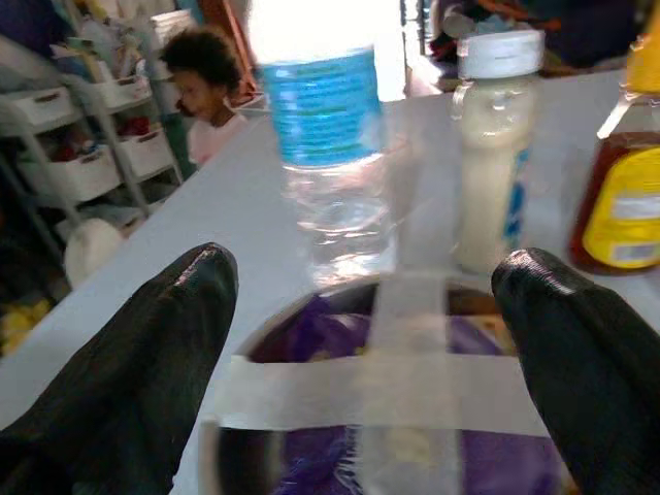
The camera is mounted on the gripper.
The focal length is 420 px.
- the point at (471,125) / the point at (545,272) distance (cm): 16.3
- camera range to the point at (378,201) (cm): 24.2
- nearer item, the point at (471,125) vs the point at (350,339): point at (350,339)
